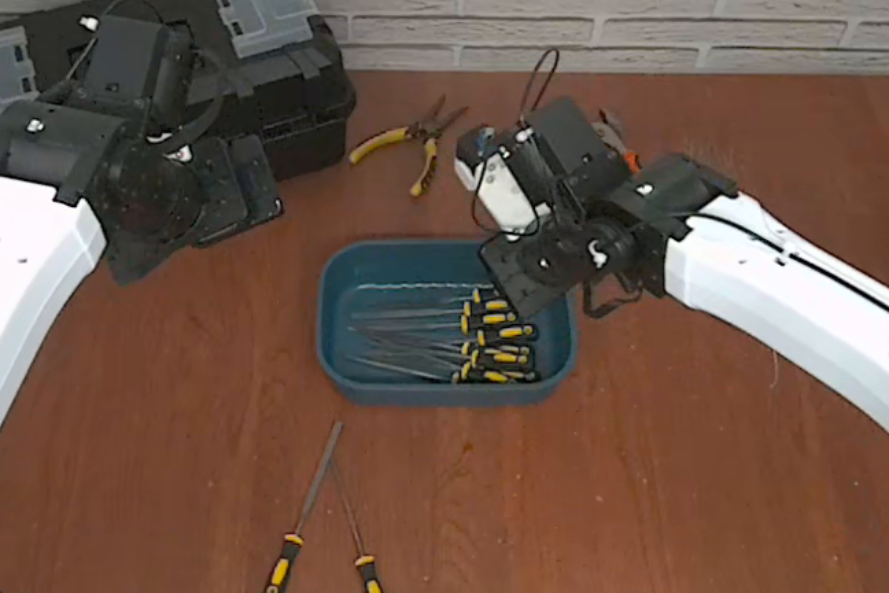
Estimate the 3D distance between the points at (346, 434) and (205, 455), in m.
0.13
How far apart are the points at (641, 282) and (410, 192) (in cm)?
50.8
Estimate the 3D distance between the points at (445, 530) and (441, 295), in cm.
23.8
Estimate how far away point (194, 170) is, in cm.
70.3
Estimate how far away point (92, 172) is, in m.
0.52
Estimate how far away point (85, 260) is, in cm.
52.9
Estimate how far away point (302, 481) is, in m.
0.91
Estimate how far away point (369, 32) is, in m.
1.23
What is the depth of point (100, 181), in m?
0.53
